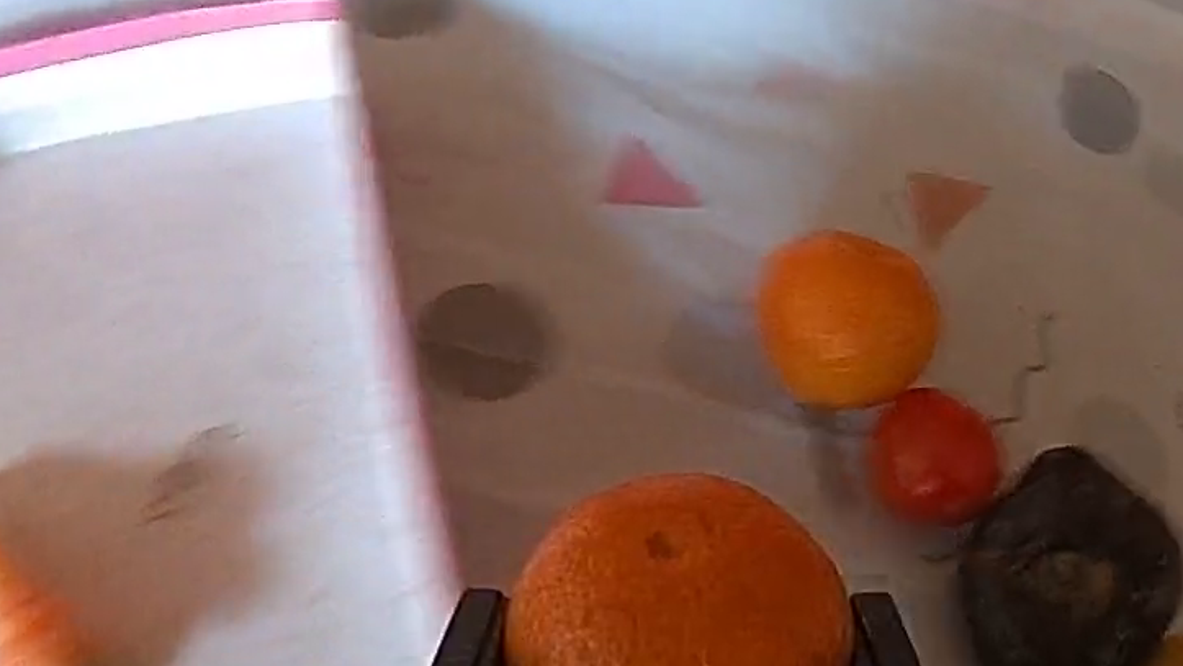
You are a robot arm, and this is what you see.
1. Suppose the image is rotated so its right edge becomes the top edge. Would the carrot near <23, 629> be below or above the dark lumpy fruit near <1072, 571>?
below
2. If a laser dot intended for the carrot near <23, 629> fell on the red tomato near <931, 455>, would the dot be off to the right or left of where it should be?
right
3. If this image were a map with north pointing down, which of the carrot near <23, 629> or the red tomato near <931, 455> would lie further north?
the carrot
